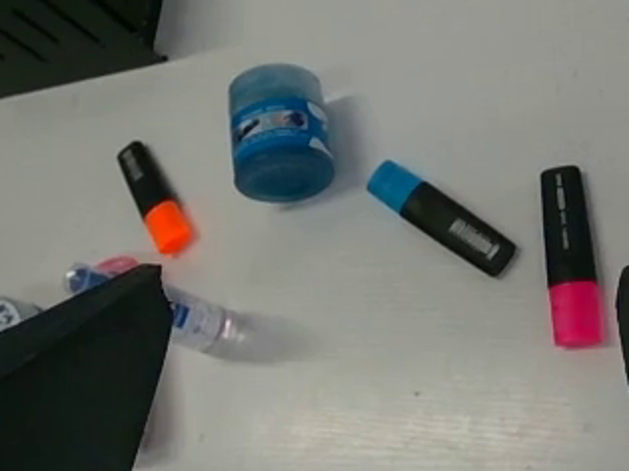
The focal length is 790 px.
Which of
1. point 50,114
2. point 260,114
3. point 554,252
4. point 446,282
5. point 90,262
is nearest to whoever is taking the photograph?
point 554,252

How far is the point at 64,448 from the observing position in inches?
4.54

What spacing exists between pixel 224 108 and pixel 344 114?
0.10 meters

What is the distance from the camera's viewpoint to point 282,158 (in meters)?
0.49

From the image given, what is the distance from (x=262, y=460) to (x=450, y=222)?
18.2cm

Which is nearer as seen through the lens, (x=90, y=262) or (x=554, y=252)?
(x=554, y=252)

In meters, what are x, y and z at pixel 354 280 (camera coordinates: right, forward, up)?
(0.026, 0.498, -0.028)

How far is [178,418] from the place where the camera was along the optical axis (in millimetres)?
528

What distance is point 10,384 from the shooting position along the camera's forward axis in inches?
3.96

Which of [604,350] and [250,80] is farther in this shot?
[250,80]

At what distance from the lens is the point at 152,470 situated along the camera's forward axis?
0.53 m

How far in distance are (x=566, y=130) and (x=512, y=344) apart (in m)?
0.13

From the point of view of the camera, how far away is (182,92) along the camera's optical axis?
2.064 feet

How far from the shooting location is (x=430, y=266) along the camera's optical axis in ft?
1.56

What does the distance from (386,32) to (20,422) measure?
487mm

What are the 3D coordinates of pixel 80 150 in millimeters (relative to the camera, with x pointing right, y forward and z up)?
(-188, 663, 70)

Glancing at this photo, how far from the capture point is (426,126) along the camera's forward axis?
1.675 feet

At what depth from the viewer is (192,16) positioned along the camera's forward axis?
0.66m

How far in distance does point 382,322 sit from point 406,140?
122 mm

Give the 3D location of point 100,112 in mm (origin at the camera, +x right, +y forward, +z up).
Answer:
(-174, 667, 102)

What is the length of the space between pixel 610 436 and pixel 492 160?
17.8 centimetres

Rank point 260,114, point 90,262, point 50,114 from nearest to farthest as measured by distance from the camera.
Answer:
1. point 260,114
2. point 90,262
3. point 50,114

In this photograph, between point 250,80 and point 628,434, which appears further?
point 250,80
